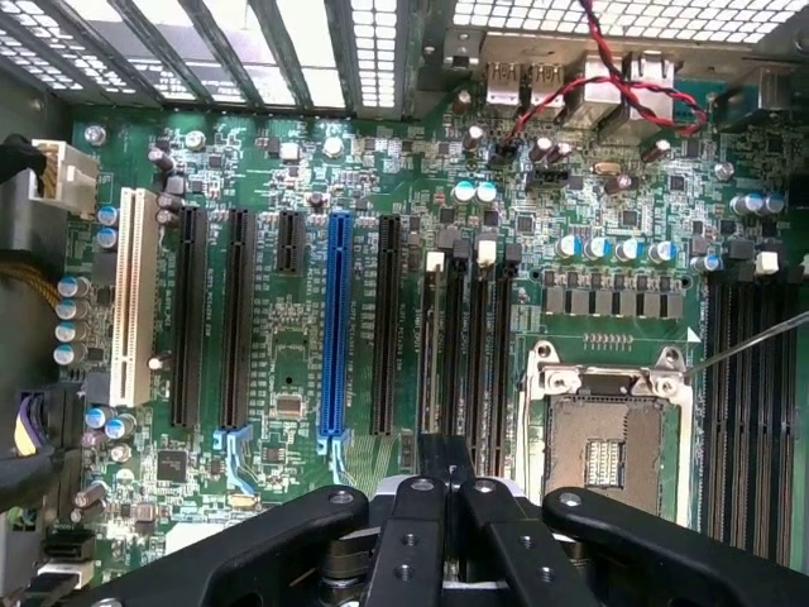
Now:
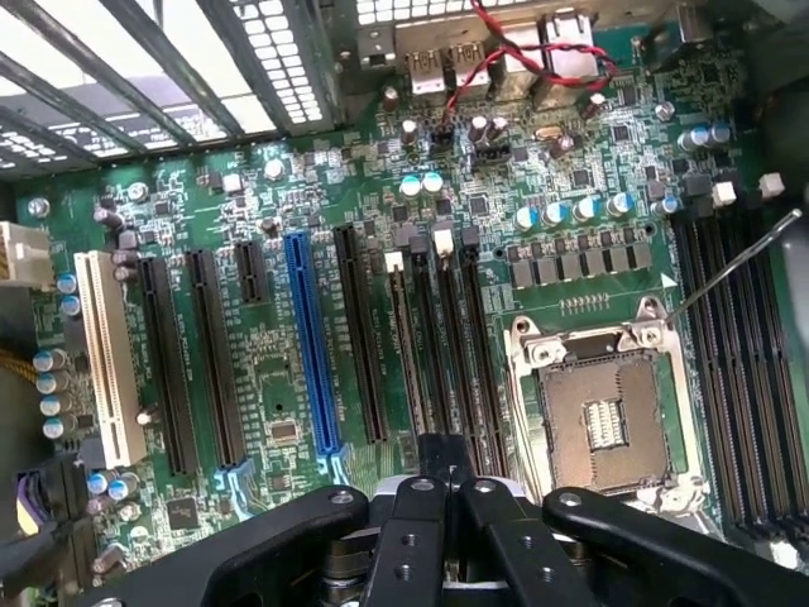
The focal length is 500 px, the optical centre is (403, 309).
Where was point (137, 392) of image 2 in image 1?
[152, 337]
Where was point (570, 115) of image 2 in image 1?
[632, 156]
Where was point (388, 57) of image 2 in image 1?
[472, 61]
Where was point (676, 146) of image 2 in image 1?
[728, 207]
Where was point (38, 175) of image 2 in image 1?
[101, 103]
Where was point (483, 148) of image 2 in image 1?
[541, 169]
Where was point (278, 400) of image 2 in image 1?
[289, 373]
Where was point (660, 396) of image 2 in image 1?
[663, 447]
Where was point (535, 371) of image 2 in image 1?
[547, 396]
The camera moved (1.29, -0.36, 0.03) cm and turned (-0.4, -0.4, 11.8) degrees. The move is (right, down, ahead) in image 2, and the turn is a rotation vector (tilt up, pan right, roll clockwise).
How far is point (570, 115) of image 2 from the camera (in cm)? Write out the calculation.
Match in image 1: (632, 156)
Lens distortion: small
Corrected for the turn = (632, 156) rotated by (0.4, 0.4, -11.8) degrees = (600, 107)
Disparity in x = 600 - 570 = 30 px
Pixels from centre = 600 - 403 = 197 px
Depth = (focal length · move right - pixels from centre · move ahead) / disparity = (500 · 1.29 - 197 · 0.03) / 30 = (645 - 5.91) / 30 = 639.09 / 30 = 21.3 cm
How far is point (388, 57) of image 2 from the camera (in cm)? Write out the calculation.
Match in image 1: (472, 61)
Lens distortion: small
Corrected for the turn = (472, 61) rotated by (0.4, 0.4, -11.8) degrees = (423, 47)
Disparity in x = 423 - 388 = 35 px
Pixels from centre = 423 - 403 = 20 px
Depth = (focal length · move right - pixels from centre · move ahead) / disparity = (500 · 1.29 - 20 · 0.03) / 35 = (645 - 0.6) / 35 = 644.4 / 35 = 18.4 cm
